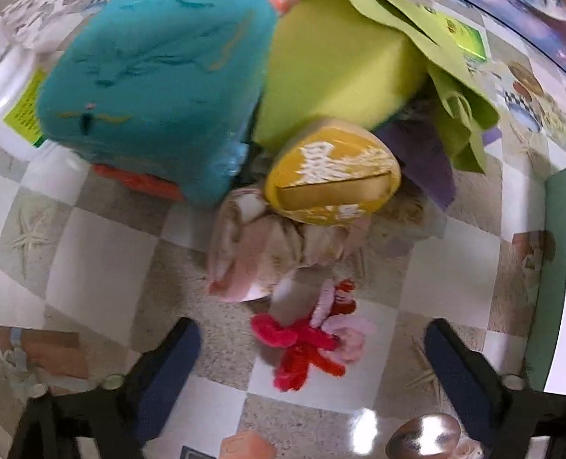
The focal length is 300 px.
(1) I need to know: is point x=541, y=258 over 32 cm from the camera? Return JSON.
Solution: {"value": false}
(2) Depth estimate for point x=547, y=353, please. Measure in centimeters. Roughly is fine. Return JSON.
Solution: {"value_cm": 12}
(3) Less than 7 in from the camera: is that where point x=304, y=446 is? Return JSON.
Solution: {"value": true}
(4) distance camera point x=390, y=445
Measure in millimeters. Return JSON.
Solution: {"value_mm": 128}
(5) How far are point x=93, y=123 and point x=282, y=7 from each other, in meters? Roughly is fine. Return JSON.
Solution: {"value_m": 0.15}
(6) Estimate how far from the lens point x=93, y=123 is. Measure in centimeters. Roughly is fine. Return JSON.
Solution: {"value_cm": 7}
